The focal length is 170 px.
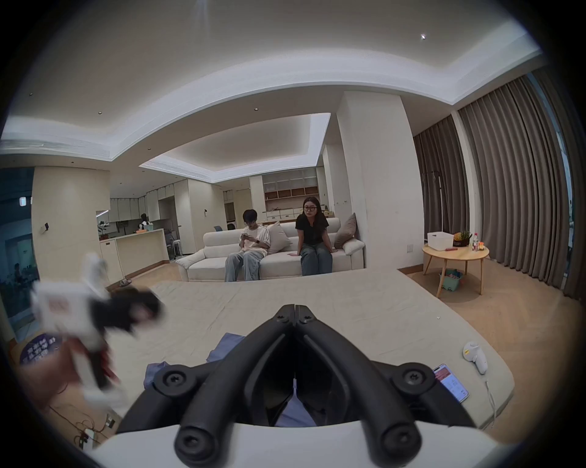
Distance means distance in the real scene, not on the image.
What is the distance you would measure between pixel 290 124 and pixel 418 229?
9.692ft

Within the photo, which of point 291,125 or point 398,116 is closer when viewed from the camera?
point 398,116

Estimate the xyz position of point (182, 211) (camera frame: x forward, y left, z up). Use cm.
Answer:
(468.4, 341.9, 69.7)

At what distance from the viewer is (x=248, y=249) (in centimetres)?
233.7

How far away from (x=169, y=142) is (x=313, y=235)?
2.73 metres

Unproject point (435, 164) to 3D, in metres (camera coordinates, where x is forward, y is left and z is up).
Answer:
(2.519, -2.859, 1.410)

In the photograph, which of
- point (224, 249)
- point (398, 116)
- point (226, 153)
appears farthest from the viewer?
point (226, 153)

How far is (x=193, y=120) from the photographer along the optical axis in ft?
5.85

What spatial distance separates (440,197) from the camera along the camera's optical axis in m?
2.57

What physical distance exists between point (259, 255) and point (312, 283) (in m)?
1.29

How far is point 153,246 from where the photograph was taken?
11.689 feet

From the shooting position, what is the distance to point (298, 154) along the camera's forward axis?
5004mm

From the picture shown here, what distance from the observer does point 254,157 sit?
4770 millimetres

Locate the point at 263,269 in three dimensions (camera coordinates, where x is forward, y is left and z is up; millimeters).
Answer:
(2098, 356, -439)

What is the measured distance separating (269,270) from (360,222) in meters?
1.27

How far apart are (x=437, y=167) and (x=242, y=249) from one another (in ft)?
12.83

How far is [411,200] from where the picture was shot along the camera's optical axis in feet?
5.69

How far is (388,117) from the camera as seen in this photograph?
5.236ft

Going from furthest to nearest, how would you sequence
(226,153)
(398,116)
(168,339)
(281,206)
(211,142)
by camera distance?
1. (281,206)
2. (226,153)
3. (211,142)
4. (398,116)
5. (168,339)

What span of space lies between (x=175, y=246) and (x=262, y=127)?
4532mm

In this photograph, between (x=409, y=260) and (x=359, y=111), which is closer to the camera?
(x=359, y=111)

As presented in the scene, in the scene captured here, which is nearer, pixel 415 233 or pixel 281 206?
pixel 415 233

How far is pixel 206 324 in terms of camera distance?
2.202 ft
